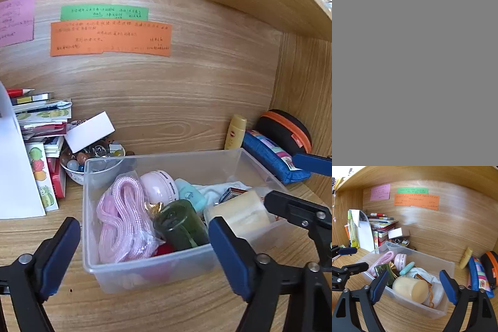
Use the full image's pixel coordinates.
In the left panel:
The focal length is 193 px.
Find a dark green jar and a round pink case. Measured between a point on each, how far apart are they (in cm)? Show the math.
Dark green jar: pixel (181, 225), depth ≈ 16.1 cm
Round pink case: pixel (159, 185), depth ≈ 23.5 cm
Gap in the image plane ≈ 3.1 cm
Depth gap = 23.5 − 16.1 = 7.4 cm
Distance = √(gap in the image plane² + depth gap²) = √(3.1² + 7.4²) = 8.0 cm
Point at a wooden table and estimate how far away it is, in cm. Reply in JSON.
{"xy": [145, 326], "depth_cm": 14.2}
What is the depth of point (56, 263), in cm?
7.3
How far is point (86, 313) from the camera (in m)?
0.148
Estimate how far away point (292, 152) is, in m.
0.328
